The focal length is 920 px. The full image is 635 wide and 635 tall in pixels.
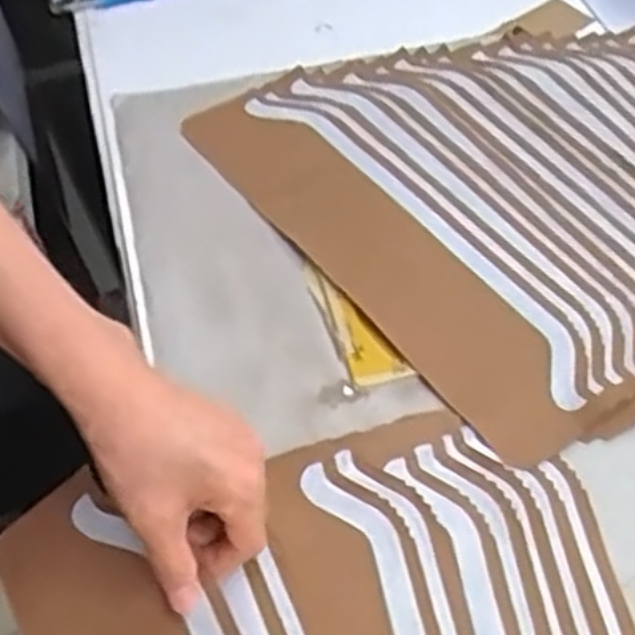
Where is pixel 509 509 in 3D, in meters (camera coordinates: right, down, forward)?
(0.108, 0.108, 0.505)

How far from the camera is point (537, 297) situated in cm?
61.1

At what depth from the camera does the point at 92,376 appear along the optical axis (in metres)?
0.436

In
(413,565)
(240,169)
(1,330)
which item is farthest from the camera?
(240,169)

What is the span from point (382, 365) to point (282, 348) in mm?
64

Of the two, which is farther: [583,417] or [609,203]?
[609,203]

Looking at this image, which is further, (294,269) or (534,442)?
(294,269)

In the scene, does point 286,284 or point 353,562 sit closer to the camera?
point 353,562

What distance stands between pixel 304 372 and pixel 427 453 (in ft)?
0.324

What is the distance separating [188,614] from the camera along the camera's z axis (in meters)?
0.478

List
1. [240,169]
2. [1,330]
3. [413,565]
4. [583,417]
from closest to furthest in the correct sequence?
[1,330] → [413,565] → [583,417] → [240,169]

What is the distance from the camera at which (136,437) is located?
1.448ft

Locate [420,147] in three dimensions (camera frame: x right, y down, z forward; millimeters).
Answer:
(81, -133, 723)

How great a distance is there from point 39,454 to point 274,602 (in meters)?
0.969

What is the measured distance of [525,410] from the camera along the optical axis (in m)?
0.547

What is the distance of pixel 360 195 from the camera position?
698mm

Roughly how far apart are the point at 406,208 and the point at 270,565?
29.1 cm

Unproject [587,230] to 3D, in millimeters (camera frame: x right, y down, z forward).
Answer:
(195, -63, 650)

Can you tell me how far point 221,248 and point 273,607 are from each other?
27.2cm

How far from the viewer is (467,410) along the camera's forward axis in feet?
1.811

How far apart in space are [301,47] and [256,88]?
0.117 m

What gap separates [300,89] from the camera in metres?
0.782

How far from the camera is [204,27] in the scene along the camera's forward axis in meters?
0.920
